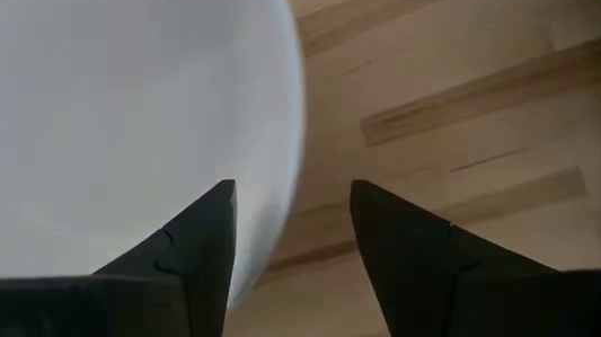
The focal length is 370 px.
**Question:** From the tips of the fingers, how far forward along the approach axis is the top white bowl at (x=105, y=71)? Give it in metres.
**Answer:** 0.046

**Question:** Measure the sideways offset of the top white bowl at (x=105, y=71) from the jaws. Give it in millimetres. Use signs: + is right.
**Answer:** -74

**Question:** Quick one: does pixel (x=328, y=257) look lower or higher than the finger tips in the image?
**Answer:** lower

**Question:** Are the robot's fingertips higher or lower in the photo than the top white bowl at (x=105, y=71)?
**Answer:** lower

